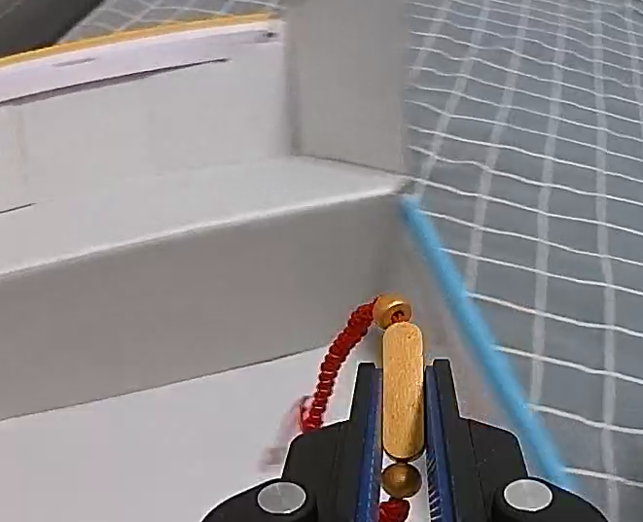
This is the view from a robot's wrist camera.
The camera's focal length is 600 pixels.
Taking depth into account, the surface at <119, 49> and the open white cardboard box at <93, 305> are 10 inches apart.
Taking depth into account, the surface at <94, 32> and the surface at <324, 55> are 16 inches apart.
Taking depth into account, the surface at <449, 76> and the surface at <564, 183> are 7 inches apart.
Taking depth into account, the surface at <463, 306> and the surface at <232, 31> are 13 inches apart.
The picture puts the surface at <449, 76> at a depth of 23 inches.
